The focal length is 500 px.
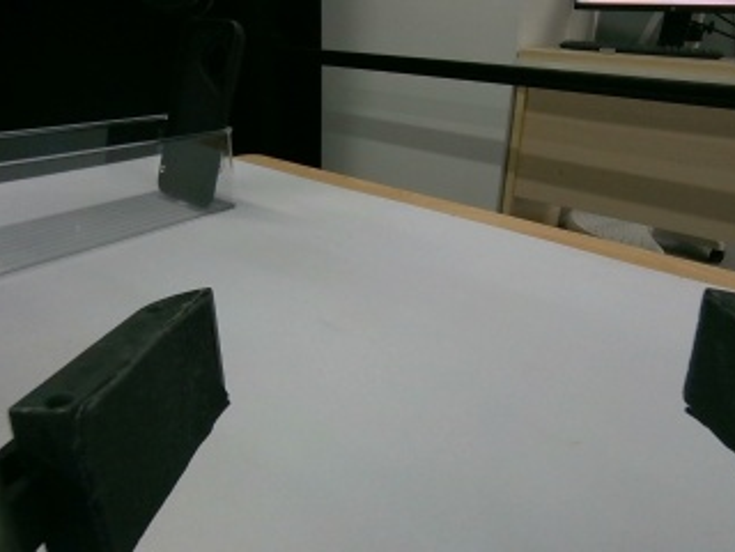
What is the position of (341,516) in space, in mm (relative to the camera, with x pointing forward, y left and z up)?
(185, 9, -88)

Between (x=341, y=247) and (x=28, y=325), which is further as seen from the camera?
(x=341, y=247)

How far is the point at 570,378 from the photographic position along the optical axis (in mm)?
255

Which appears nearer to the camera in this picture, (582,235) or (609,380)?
(609,380)

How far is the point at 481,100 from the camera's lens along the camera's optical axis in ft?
4.773

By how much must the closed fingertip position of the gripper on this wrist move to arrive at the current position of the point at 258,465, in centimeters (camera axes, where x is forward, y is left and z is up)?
(9.6, 6.2, -7.1)

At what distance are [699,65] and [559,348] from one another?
117.3 cm

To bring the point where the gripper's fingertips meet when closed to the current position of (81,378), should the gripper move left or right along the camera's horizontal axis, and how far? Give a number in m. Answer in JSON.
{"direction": "left", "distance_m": 0.054}

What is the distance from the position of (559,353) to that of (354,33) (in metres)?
1.624

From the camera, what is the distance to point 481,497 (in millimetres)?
190

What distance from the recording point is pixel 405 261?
384mm

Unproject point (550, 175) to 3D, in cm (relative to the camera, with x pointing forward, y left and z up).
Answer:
(143.9, -54.2, 29.6)

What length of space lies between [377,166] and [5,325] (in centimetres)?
156.3

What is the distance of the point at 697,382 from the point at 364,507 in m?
0.134

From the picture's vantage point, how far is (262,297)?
1.090ft

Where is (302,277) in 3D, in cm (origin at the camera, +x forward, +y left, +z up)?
(35.9, 4.5, -0.1)

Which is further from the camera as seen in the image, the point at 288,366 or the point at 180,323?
the point at 288,366

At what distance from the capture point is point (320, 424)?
227 mm

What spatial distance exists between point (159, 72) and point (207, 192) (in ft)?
3.258

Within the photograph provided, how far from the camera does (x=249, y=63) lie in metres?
1.501

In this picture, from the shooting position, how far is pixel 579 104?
131.3 centimetres

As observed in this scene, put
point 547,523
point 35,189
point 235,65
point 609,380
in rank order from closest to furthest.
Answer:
point 547,523, point 609,380, point 35,189, point 235,65

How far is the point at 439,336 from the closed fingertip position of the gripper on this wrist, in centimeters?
18.2

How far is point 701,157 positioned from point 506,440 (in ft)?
4.200

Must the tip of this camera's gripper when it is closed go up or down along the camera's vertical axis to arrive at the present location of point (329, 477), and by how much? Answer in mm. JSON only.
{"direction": "down", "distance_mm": 74}

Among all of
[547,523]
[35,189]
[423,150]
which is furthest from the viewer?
[423,150]

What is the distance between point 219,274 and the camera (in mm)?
361
